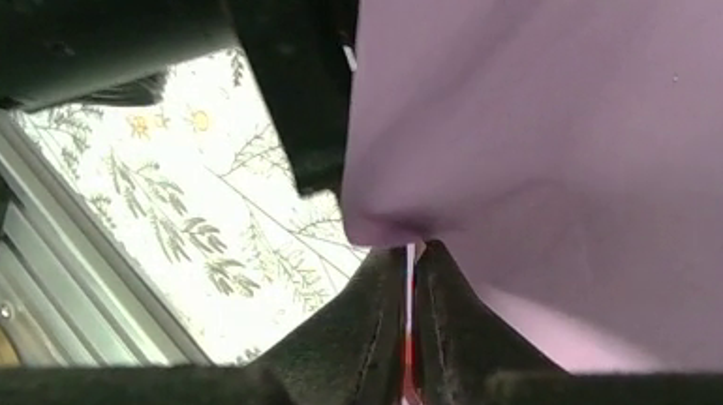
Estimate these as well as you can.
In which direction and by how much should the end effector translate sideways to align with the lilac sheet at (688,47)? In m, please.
0.067 meters right
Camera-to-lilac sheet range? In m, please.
0.180 meters
